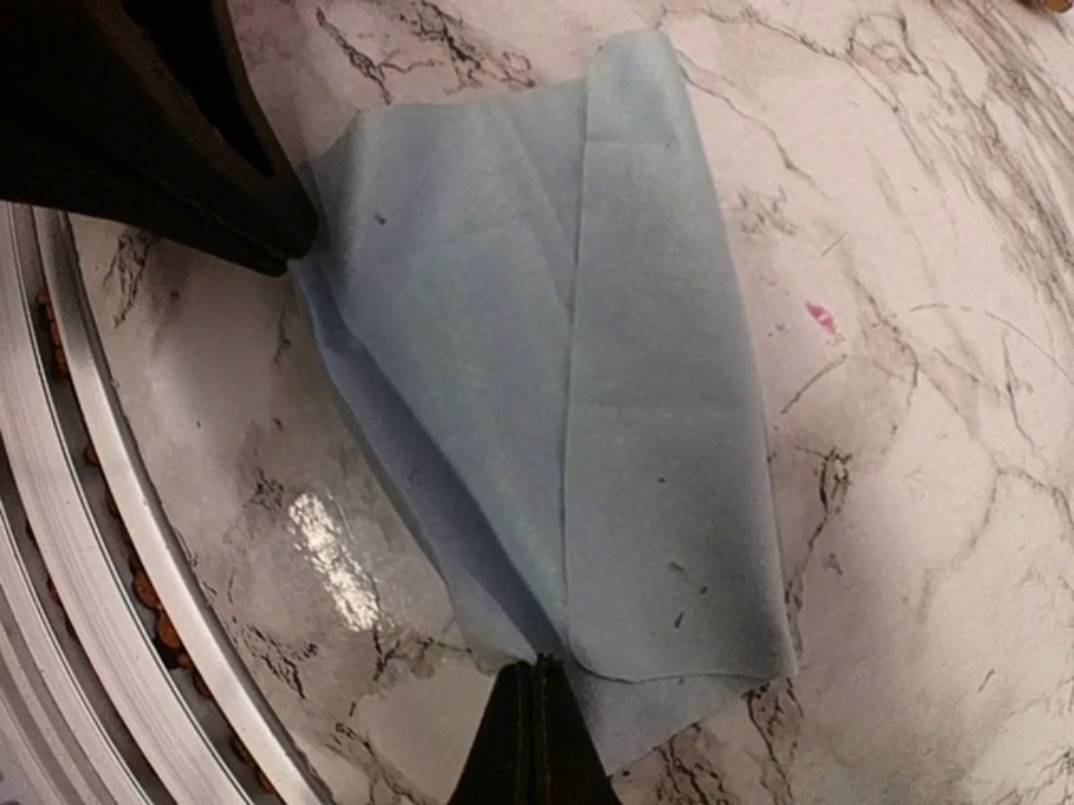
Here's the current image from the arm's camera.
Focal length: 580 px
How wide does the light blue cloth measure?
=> 77 mm.
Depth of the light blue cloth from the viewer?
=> 111 mm.
